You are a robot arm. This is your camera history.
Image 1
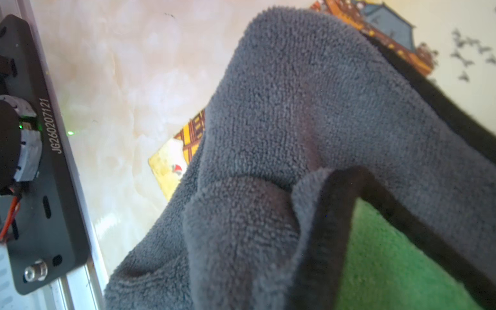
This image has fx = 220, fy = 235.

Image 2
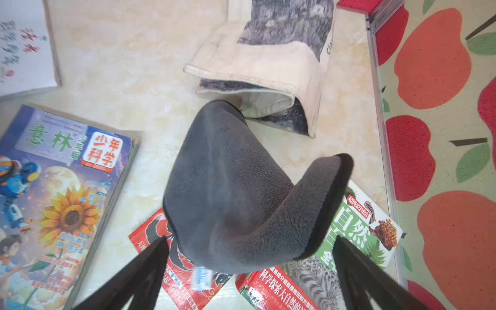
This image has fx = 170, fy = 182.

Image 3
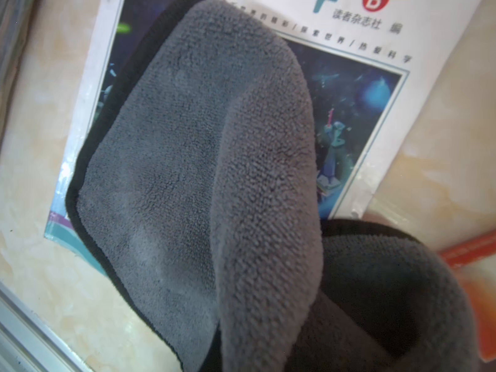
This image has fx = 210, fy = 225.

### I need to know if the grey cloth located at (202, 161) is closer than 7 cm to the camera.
No

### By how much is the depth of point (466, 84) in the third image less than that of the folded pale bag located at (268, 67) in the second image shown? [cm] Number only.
15.3

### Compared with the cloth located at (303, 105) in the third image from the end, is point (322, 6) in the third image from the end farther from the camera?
Yes

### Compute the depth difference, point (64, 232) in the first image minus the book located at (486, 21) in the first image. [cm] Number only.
5.7

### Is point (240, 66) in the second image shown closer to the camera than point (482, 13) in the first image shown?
No

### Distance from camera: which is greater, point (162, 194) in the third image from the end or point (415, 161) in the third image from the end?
point (162, 194) in the third image from the end

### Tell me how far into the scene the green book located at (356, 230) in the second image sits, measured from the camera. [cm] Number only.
30.3

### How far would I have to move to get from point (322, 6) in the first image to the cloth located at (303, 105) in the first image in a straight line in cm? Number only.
5.4

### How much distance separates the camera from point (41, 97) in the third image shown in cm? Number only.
15.1

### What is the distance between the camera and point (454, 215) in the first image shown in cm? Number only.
7.5

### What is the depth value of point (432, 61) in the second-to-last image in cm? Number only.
35.7

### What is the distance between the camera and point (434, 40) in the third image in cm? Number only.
9.8

